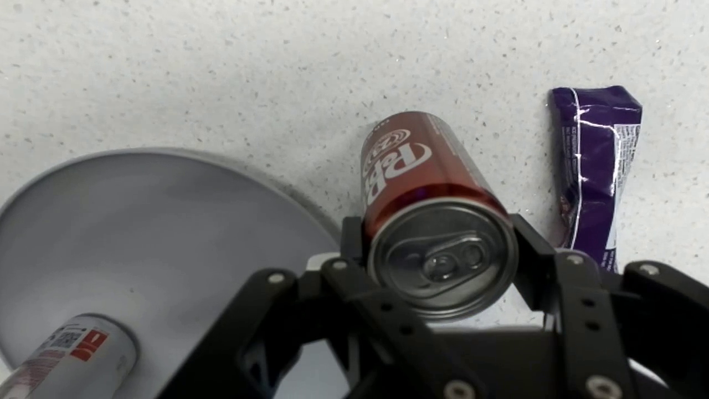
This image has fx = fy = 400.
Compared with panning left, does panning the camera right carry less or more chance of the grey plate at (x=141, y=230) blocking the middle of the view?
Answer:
less
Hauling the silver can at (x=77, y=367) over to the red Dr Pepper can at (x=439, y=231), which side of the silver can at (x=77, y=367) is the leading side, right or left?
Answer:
right
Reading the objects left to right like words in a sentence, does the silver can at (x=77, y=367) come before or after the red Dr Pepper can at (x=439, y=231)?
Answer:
before
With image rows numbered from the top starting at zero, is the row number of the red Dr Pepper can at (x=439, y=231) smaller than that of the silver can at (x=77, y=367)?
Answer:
yes
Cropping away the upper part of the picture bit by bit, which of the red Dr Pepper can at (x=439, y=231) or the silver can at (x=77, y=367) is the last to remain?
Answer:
the silver can
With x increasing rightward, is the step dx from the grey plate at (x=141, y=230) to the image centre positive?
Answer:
yes
